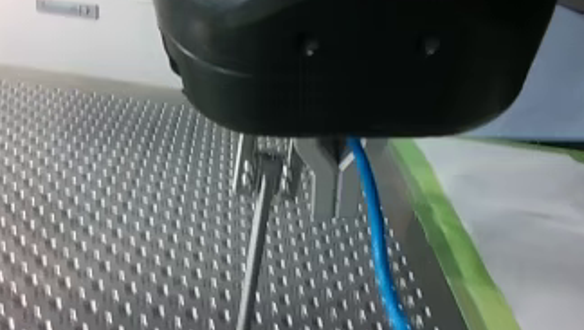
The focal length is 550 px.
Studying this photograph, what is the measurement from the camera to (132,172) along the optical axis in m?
0.49

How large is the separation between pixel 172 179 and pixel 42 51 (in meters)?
0.79

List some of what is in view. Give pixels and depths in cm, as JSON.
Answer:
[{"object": "post", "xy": [255, 260], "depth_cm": 28.9}]

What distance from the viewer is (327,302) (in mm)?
371

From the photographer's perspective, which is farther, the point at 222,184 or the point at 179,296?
the point at 222,184

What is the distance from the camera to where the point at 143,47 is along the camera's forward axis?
3.745 feet

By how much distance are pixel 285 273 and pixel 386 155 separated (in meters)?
0.28

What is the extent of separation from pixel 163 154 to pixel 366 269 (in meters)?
0.23

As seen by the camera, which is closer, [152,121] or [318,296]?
[318,296]

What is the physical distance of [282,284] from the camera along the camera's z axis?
38.0 cm

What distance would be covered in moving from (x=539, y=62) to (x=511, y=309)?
2.292 feet

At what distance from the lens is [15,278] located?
13.41 inches

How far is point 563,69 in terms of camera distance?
956 mm

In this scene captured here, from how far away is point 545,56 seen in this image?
993 millimetres

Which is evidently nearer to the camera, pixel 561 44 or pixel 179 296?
pixel 179 296

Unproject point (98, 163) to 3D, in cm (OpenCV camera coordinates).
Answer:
(-17.4, -0.2, 49.4)

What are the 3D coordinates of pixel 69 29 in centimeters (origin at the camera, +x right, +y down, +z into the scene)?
(-44.8, -27.2, 111.5)

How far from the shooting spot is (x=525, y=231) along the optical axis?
53.5 centimetres
